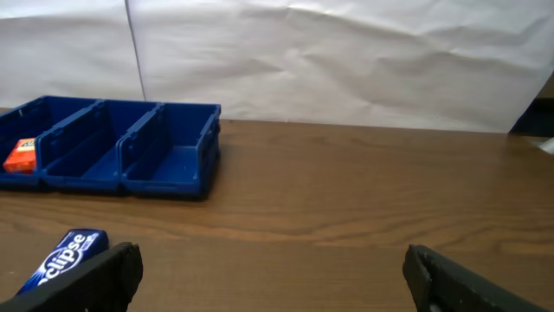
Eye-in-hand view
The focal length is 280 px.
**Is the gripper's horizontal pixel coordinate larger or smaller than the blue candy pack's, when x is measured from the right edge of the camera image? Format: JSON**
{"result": "smaller"}

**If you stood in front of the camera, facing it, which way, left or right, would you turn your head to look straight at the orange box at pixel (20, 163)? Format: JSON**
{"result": "right"}

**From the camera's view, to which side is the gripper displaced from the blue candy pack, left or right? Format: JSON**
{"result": "right"}

